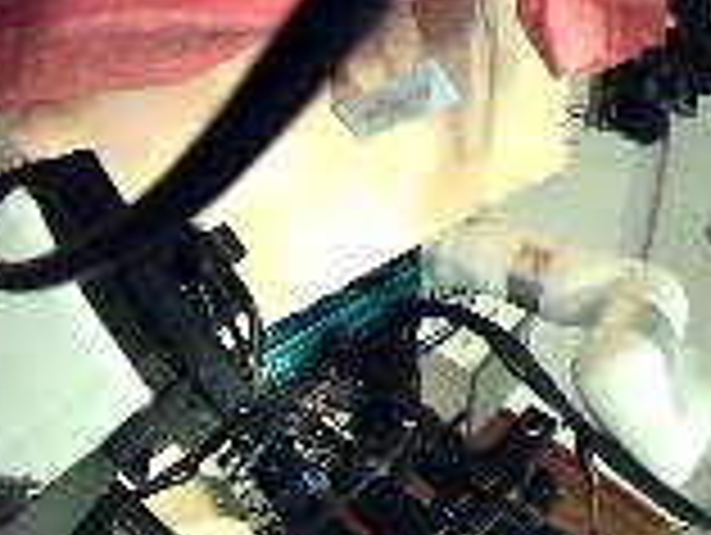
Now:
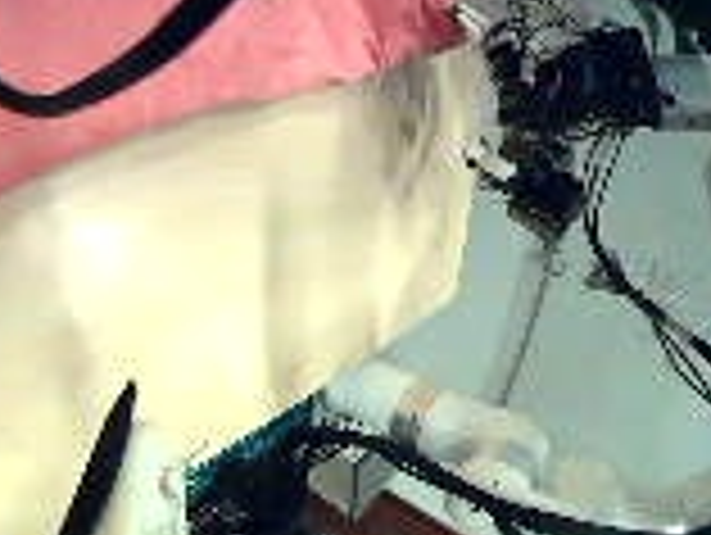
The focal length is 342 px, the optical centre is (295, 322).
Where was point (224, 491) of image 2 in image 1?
[329, 367]
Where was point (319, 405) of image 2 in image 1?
[427, 276]
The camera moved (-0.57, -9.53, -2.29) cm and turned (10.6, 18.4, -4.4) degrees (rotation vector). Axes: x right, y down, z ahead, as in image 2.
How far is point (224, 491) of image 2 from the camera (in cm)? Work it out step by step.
Match in image 1: (329, 367)
Lens distortion: too large to triangulate
Depth ~ 42.5 cm
